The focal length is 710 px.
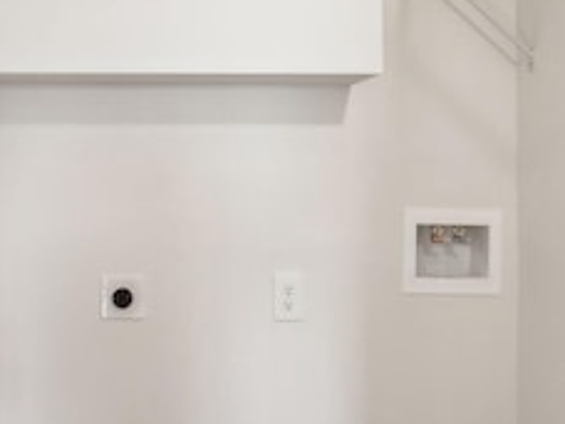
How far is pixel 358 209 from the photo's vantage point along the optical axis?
70.1 inches

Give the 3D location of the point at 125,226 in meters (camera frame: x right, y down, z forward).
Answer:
(-0.38, 0.03, 1.65)

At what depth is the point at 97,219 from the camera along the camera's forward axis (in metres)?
1.63

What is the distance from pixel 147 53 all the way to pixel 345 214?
0.64m

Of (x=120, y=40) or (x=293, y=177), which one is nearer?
(x=120, y=40)

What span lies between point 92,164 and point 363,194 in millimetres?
649

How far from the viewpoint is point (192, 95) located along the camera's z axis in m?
1.66

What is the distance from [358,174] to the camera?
1.78 meters

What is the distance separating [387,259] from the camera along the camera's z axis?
181 cm

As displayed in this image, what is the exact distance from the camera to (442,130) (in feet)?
5.97

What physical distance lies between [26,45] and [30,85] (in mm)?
218

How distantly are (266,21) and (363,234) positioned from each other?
59 centimetres

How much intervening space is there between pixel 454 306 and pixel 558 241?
280 mm

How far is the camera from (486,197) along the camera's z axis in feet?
6.08

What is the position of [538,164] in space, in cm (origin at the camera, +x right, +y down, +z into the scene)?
(56, -11, 178)

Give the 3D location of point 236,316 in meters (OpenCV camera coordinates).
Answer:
(-0.12, 0.24, 1.72)

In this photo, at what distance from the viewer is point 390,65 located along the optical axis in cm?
178

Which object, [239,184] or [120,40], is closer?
[120,40]

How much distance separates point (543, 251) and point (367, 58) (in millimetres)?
627

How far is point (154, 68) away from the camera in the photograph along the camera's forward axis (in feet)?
4.64
